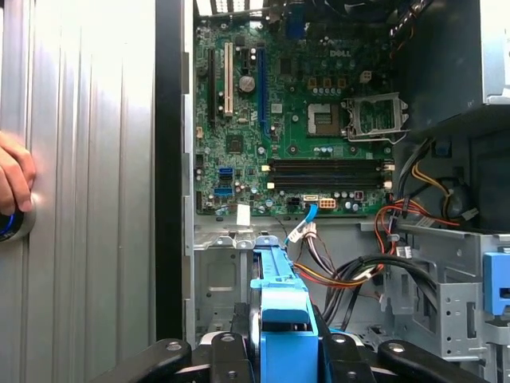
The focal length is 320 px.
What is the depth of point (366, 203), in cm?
38.9
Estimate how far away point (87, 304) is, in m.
0.392
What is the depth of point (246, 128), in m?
0.386
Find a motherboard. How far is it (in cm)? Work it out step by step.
Position in the image: (300, 117)
Edges: (299, 213), (301, 38)
Apparent span = √((301 − 299)² + (213 − 38)²) = 175 px
True span ≈ 21.7 cm
Distance from the camera = focal length × true span / apparent span = 320 × 21.7 / 175 = 39.7 cm
